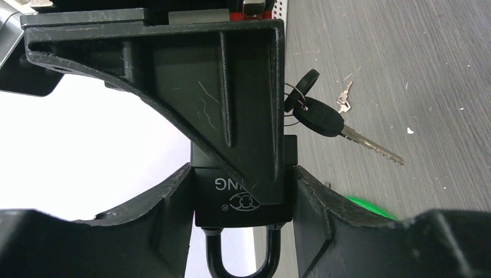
Would you say my fingertips are to the right of the black-headed key near (x=316, y=115)?
[A] No
[B] Yes
Answer: A
In this wrist-camera shot, is the black padlock near (x=229, y=208) to the right or the left of the black-headed key near (x=316, y=115)?
[A] left
[B] right
Answer: A
Advancing 1in: do the gripper fingertips pass the black-headed key near (x=316, y=115)?
[A] Yes
[B] No
Answer: A
